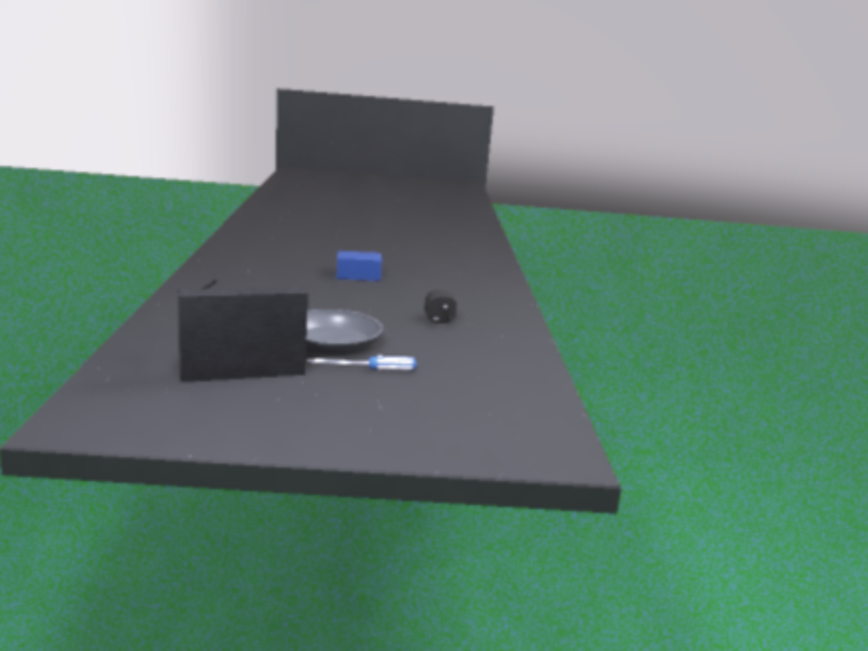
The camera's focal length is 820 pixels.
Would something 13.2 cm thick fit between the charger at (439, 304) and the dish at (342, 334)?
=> No
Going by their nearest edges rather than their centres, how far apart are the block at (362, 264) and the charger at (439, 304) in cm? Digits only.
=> 16.7
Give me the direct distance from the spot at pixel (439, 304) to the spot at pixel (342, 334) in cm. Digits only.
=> 15.0
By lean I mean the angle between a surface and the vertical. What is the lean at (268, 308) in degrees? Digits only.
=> 0
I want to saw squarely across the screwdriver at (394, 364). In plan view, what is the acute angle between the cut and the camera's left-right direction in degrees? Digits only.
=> 82
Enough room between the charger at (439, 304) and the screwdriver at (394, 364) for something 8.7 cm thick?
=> Yes
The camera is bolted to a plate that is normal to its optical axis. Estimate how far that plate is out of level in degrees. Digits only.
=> 70
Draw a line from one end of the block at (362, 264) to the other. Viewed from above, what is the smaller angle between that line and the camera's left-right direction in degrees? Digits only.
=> 6
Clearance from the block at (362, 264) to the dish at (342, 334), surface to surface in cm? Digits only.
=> 20.9
